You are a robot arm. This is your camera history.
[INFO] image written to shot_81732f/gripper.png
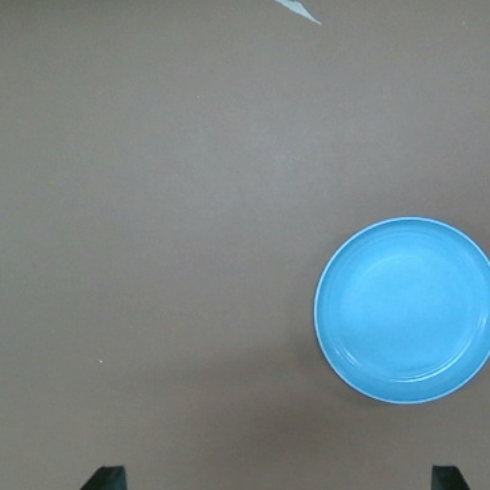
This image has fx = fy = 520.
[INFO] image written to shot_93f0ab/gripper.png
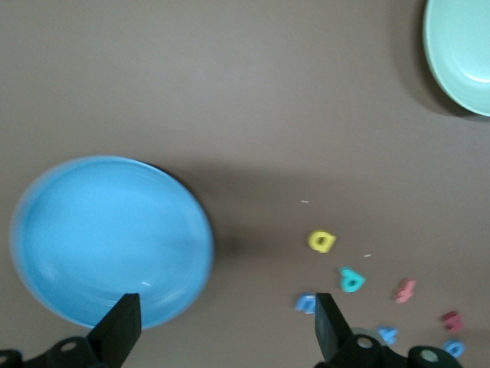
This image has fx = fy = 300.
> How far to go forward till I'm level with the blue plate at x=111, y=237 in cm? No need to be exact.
Approx. 16 cm.
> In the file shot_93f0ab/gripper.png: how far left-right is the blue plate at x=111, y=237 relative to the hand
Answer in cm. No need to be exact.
Probably 14 cm to the left.
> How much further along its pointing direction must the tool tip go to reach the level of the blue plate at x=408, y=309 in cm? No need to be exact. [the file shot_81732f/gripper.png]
39 cm in the pointing direction.
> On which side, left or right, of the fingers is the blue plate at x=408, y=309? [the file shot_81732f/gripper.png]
It's right for the blue plate at x=408, y=309.
